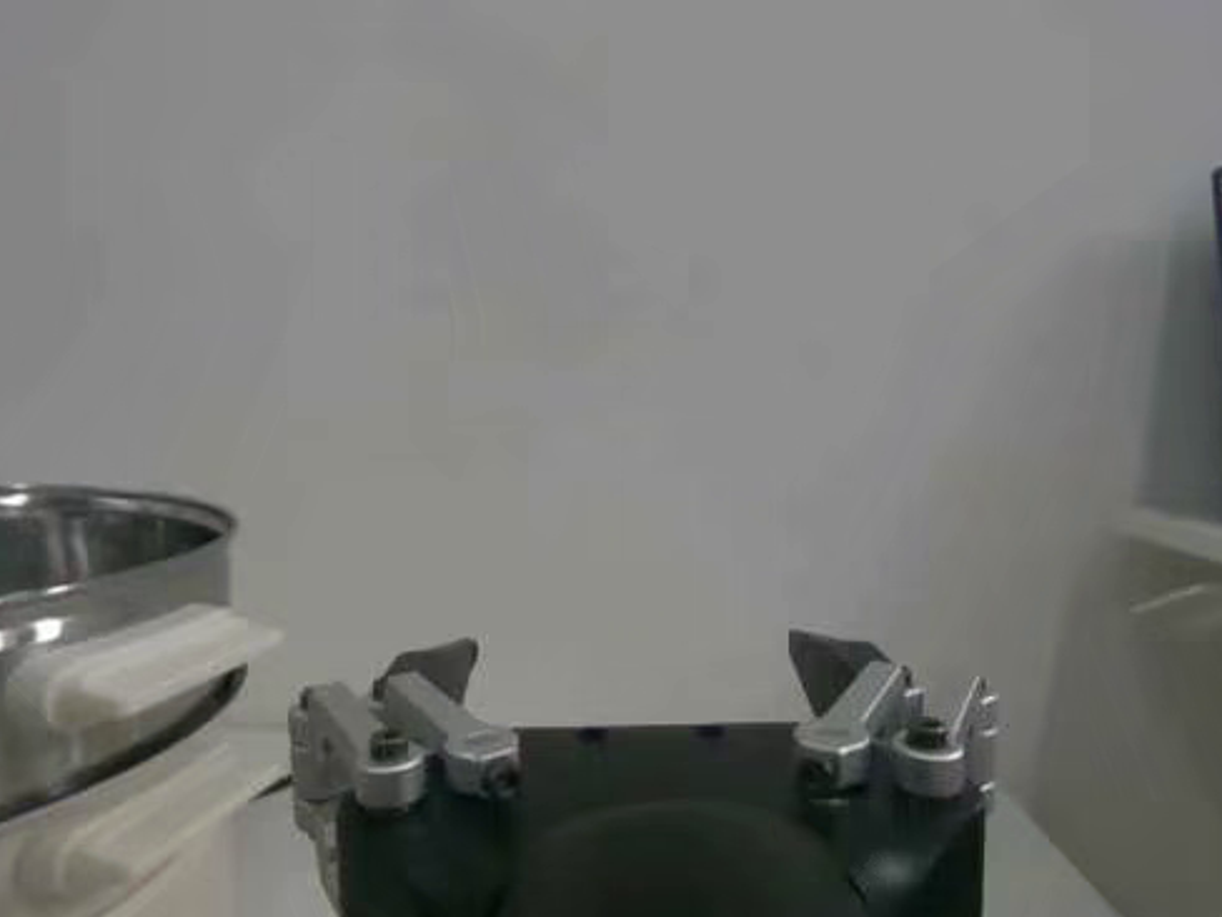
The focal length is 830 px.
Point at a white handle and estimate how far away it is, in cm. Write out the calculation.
Position in the image: (98, 680)
Endpoints: (20, 707), (262, 626)
Size in pixels = sqrt((262 - 20)^2 + (707 - 626)^2) = 255 px
Real size: about 8.8 cm
Depth = focal length * real size / size in pixels = 830 * 8.8 / 255 = 28.6 cm
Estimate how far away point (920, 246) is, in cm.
59.1
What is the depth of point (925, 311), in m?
0.60
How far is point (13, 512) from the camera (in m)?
0.47
